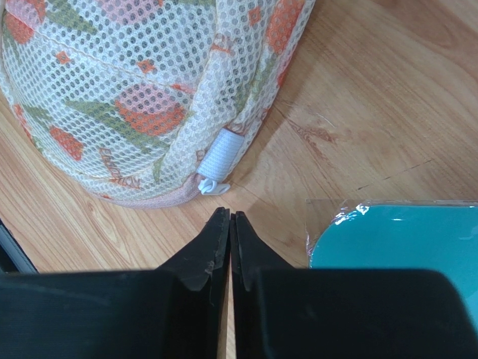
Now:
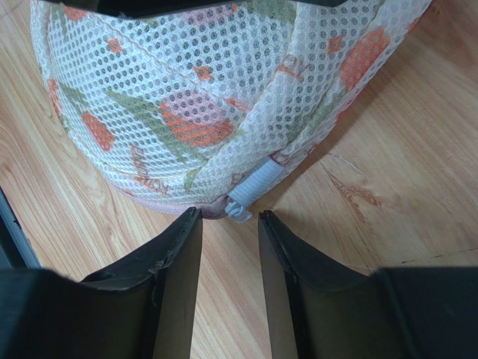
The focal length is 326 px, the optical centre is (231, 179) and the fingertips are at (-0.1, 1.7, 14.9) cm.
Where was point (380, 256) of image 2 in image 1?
[339, 187]
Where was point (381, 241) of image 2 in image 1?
[338, 173]
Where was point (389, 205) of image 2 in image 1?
[341, 139]
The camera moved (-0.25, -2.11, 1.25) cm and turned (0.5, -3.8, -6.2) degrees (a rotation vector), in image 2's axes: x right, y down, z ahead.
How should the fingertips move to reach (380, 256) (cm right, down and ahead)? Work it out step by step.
Match in image 1: (339, 187)
Lens distortion: small
Corrected for the turn = (339, 187) rotated by (-0.5, 3.8, 6.2) degrees = (362, 203)
Shift in y = 203 - 256 = -53 px
Pixels from centre = 203 - 179 = 24 px
Depth = (focal length * move down - pixels from centre * move ahead) / shift = (326 * (-2.11) - 24 * 1.25) / (-53) = (-687.86 - 30) / (-53) = -717.86 / (-53) = 13.5 cm
Right of the camera = (x - centre x) * depth / focal length = (380 - 231) * 13.5 / 326 = 6.2 cm
Down from the camera = (y - centre y) * depth / focal length = (256 - 179) * 13.5 / 326 = 3.2 cm
Offset = (right, down, depth) - fingertips = (6.2, 3.2, 13.5) - (-0.1, 1.7, 14.9) = (6.3, 1.5, -1.4) cm
Between the fingers? no
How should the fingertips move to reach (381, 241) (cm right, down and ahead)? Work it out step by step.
Match in image 1: (338, 173)
Lens distortion: small
Corrected for the turn = (338, 173) rotated by (-0.5, 3.8, 6.2) degrees = (362, 189)
Shift in y = 189 - 241 = -52 px
Pixels from centre = 189 - 179 = 10 px
Depth = (focal length * move down - pixels from centre * move ahead) / shift = (326 * (-2.11) - 10 * 1.25) / (-52) = (-687.86 - 12.5) / (-52) = -700.36 / (-52) = 13.5 cm
Right of the camera = (x - centre x) * depth / focal length = (381 - 231) * 13.5 / 326 = 6.2 cm
Down from the camera = (y - centre y) * depth / focal length = (241 - 179) * 13.5 / 326 = 2.6 cm
Offset = (right, down, depth) - fingertips = (6.2, 2.6, 13.5) - (-0.1, 1.7, 14.9) = (6.3, 0.9, -1.4) cm
Between the fingers? no
